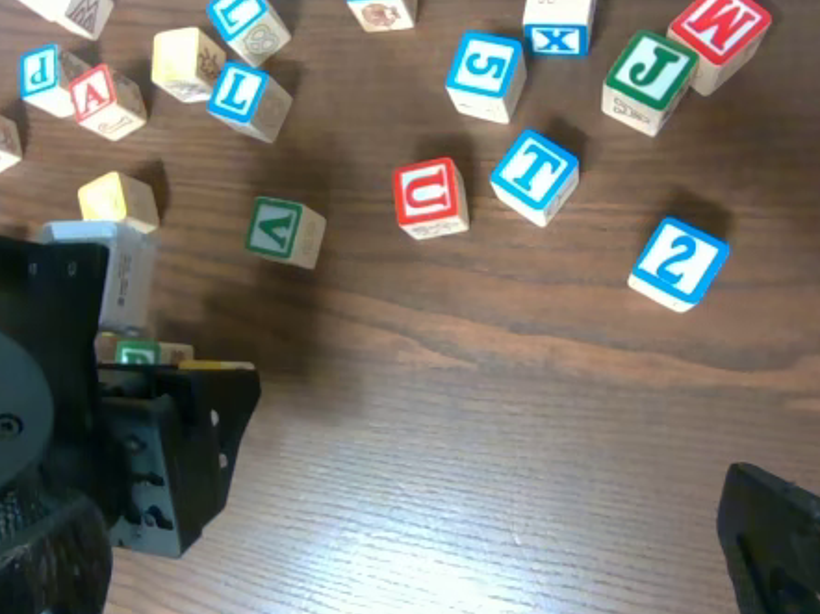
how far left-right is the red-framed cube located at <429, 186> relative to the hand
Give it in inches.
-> 0.6 in to the right
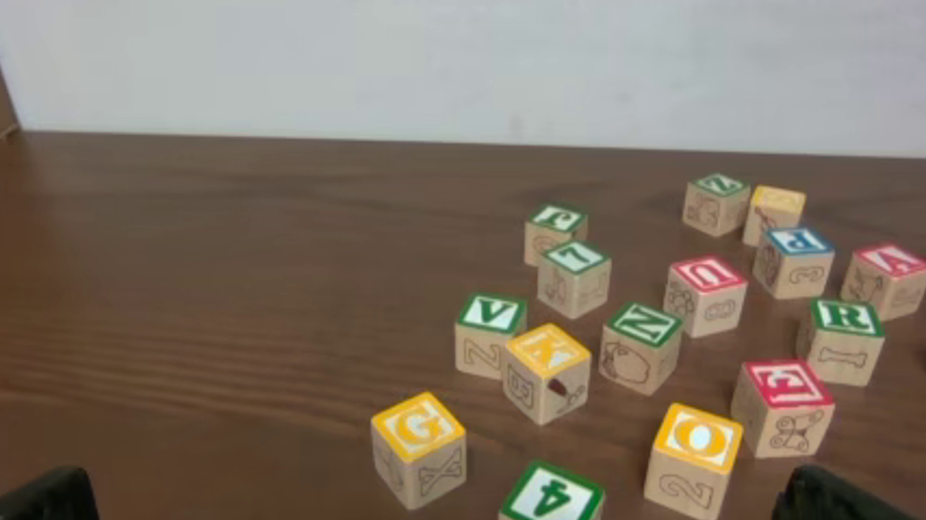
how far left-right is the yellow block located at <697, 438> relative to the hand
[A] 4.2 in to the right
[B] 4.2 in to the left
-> A
